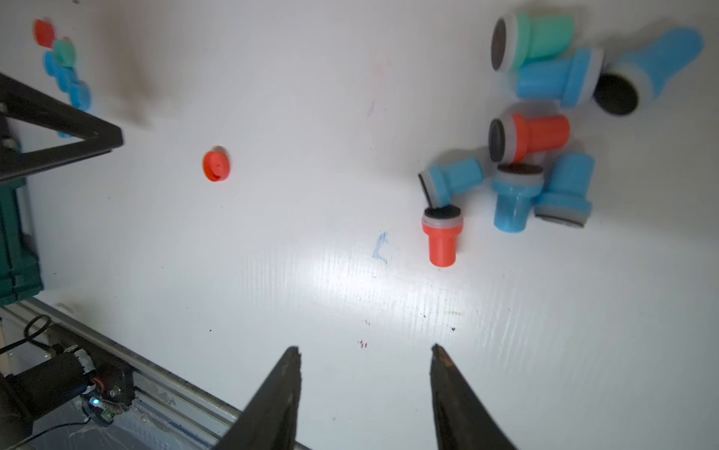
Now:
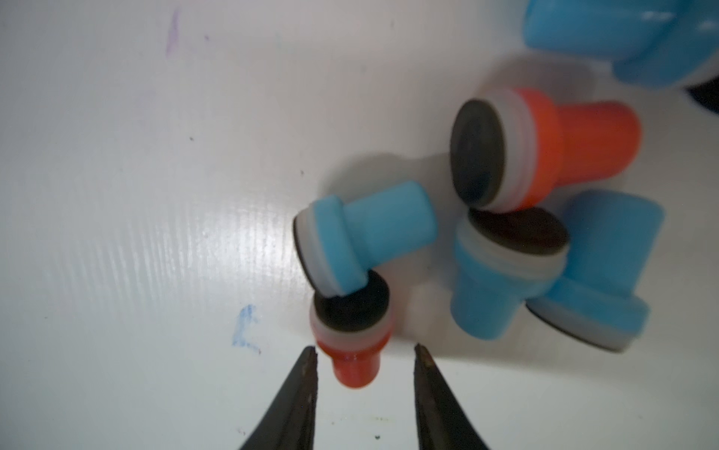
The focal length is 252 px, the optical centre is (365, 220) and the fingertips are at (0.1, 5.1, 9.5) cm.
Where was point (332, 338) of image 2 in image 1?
[432, 222]
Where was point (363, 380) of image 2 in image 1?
[445, 260]
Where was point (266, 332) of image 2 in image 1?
[391, 249]
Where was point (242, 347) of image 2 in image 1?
[377, 259]
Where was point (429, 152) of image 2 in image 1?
[478, 146]
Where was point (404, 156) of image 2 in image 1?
[466, 149]
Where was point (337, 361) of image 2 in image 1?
[434, 239]
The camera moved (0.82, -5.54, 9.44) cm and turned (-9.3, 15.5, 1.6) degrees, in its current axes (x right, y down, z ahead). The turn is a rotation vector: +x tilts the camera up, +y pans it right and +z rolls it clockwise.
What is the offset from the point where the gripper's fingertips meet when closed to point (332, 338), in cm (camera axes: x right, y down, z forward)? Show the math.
Match in image 1: (432, 222)
Lens distortion: small
Without the rotation = (432, 222) rotated by (9.3, -15.5, -1.6) degrees = (362, 180)
Disparity in y = 180 - 338 = -158 px
Pixels from centre = 180 - 220 = -40 px
Depth = (focal length * move down - pixels from centre * move ahead) / disparity = (252 * (-5.54) - (-40) * 9.44) / (-158) = (-1396.08 - (-377.6)) / (-158) = -1018.48 / (-158) = 6.4 cm
Right of the camera ~ -0.9 cm
Down from the camera ~ 2.8 cm
From the fingertips = (right, down, depth) - fingertips = (-0.9, 2.8, 6.4) - (0.1, 5.1, 9.5) = (-1.0, -2.3, -3.1) cm
If I closed now, would that point be between the fingertips? no
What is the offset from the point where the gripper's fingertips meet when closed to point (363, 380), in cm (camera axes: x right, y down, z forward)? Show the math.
Match in image 1: (445, 260)
Lens distortion: small
Without the rotation = (445, 260) rotated by (9.3, -15.5, -1.6) degrees = (374, 216)
Disparity in y = 216 - 380 = -164 px
Pixels from centre = 216 - 220 = -4 px
Depth = (focal length * move down - pixels from centre * move ahead) / disparity = (252 * (-5.54) - (-4) * 9.44) / (-164) = (-1396.08 - (-37.76)) / (-164) = -1358.32 / (-164) = 8.3 cm
Right of the camera ~ -0.1 cm
Down from the camera ~ 4.9 cm
From the fingertips = (right, down, depth) - fingertips = (-0.1, 4.9, 8.3) - (0.1, 5.1, 9.5) = (-0.2, -0.2, -1.2) cm
If I closed now, would that point be between the fingertips? yes
